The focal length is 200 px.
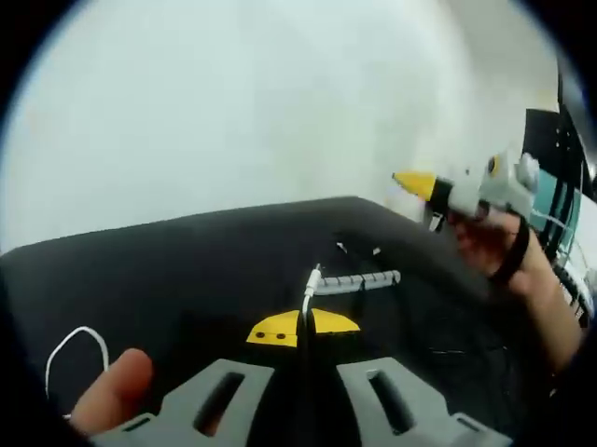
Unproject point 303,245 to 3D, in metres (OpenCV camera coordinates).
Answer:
(0.001, 0.031, 0.291)

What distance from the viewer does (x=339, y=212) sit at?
0.432 meters

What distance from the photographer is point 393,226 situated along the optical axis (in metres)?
0.408

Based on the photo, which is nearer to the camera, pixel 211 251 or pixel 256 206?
pixel 211 251

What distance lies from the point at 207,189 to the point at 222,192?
1.20 inches

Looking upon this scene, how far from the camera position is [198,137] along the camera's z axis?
279 mm

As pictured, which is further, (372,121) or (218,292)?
(372,121)

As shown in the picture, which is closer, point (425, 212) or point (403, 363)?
point (403, 363)

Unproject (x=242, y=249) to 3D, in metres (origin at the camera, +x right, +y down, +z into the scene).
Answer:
(-0.081, 0.034, 0.260)

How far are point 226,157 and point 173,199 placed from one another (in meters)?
0.123

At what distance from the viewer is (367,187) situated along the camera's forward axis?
0.604 m

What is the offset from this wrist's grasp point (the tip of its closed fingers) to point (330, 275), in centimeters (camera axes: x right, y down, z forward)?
(3.7, 1.2, 11.2)

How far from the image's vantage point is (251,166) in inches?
14.26

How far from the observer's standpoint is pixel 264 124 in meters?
0.338

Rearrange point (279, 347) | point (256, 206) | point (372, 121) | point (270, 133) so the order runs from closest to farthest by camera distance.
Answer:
1. point (279, 347)
2. point (270, 133)
3. point (256, 206)
4. point (372, 121)

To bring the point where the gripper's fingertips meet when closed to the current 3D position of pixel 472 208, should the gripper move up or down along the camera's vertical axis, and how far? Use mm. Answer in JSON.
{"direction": "up", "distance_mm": 66}

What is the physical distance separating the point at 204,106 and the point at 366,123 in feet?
1.367

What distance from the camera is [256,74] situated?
11.05 inches

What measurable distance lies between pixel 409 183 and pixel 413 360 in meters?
0.179

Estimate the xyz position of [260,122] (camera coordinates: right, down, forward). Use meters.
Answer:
(-0.079, -0.192, 0.332)

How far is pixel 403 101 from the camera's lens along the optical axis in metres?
0.529

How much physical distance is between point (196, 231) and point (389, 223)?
15.58 inches

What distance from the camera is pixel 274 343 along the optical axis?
71 millimetres

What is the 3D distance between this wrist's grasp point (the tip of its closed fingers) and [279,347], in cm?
5.6

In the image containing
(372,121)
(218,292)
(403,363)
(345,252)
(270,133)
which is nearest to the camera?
(403,363)

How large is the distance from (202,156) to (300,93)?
0.234 metres

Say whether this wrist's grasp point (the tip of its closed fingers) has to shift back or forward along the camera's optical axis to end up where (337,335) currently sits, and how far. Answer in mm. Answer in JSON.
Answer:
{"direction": "back", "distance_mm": 48}
